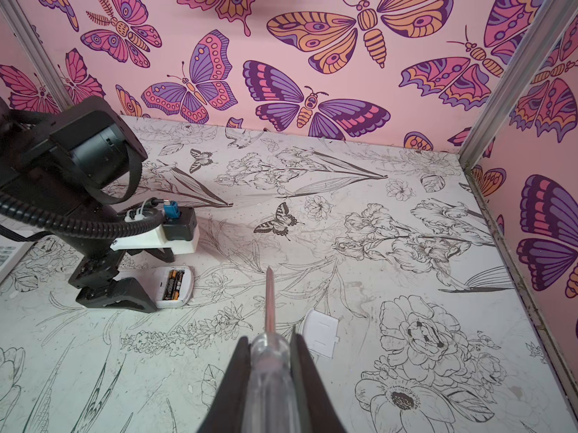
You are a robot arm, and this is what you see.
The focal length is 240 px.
nearer the camera, pixel 24,26 or pixel 99,198: pixel 99,198
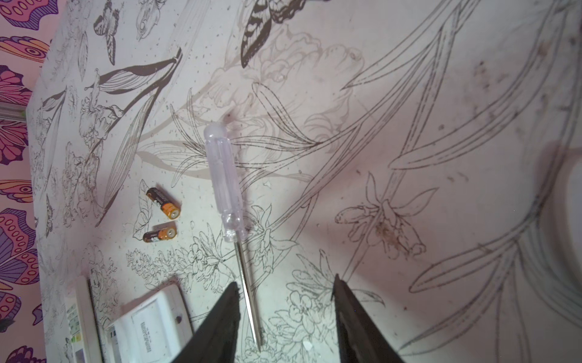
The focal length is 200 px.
nearer the camera, pixel 438,263 or pixel 270,293: pixel 438,263
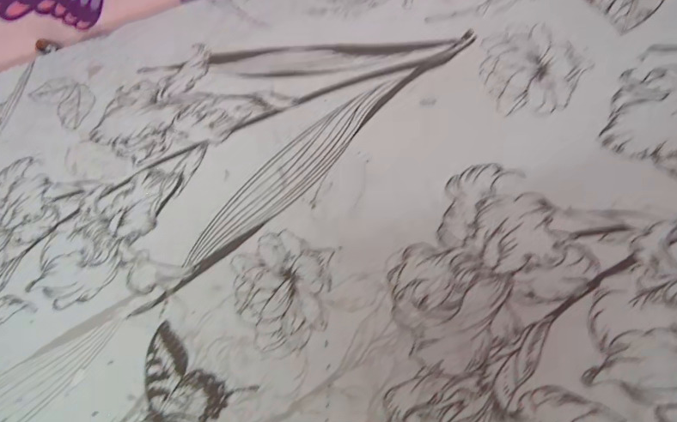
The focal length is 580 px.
nearer the camera, pixel 131,148 or pixel 155,292: pixel 155,292
